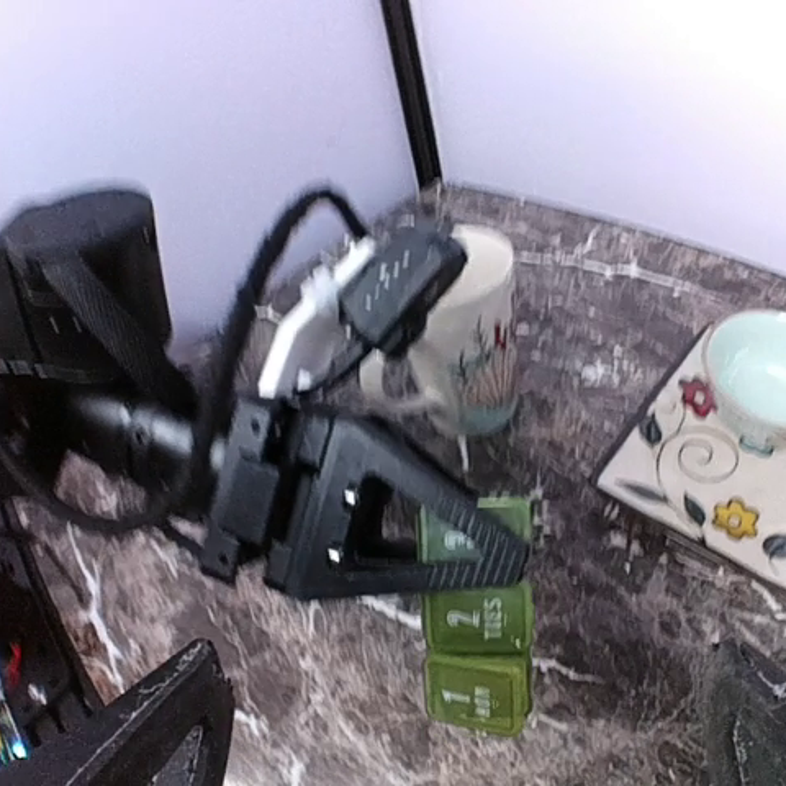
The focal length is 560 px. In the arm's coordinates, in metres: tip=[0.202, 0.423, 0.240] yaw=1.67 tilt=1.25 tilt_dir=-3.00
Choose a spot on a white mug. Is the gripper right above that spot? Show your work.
White mug: at (464, 359)
Where the gripper would land: below the picture
Offset right in the picture ≈ -0.018 m
Offset up in the picture ≈ 0.249 m
Picture right, in the arm's axes = (cos(yaw), sin(yaw)) = (cos(1.67), sin(1.67)) = (-0.099, 0.995)
Picture up, in the arm's axes = (-sin(yaw), cos(yaw)) = (-0.995, -0.099)
Move = offset right * picture right + offset up * picture up = -0.018 * (-0.099, 0.995) + 0.249 * (-0.995, -0.099) = (-0.246, -0.043) m
Goal = tip + move = (0.202, 0.423) + (-0.246, -0.043) = (-0.044, 0.380) m
Distance to move = sqrt((-0.246)^2 + (-0.043)^2) = 0.250 m
Lined up (within 0.02 m)? 0.250 >= 0.02, so no
